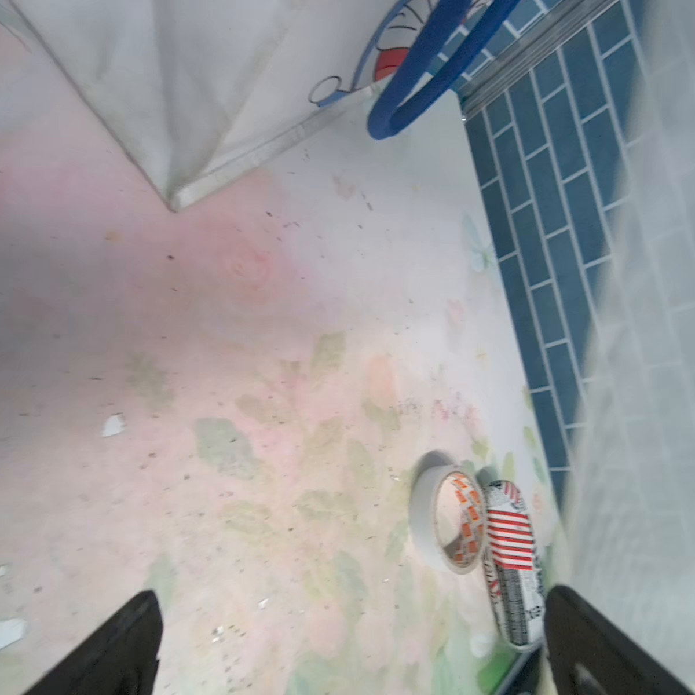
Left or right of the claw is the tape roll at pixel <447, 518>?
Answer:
With the gripper as reference, the tape roll at pixel <447, 518> sits to the right.
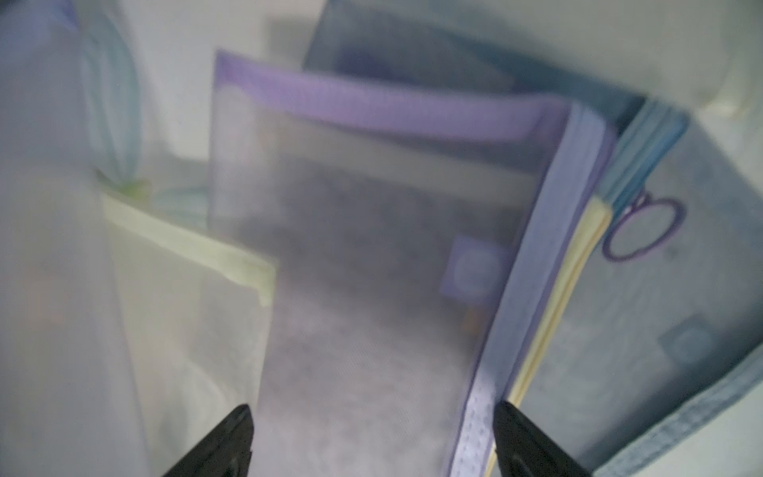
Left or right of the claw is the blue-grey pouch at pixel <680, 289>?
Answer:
With the gripper as reference, the blue-grey pouch at pixel <680, 289> sits to the right.
